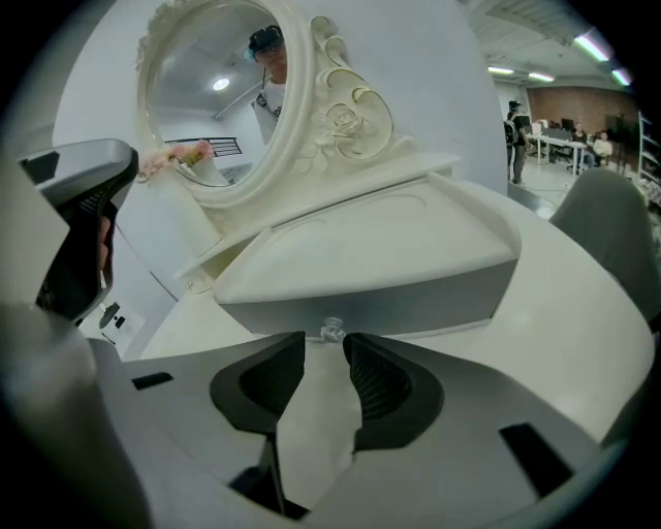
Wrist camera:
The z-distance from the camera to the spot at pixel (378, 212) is 0.142m.
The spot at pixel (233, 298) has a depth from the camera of 0.131m.
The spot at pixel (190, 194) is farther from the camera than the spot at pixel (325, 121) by 0.071m.
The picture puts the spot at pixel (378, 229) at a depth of 0.118m.
